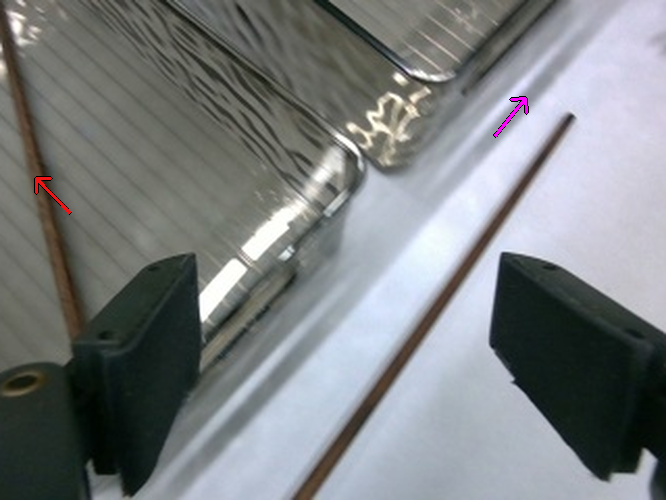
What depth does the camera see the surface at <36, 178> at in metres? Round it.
0.20 m
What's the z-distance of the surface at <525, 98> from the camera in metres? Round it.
0.23 m
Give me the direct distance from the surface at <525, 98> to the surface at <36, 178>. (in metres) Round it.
0.24 m
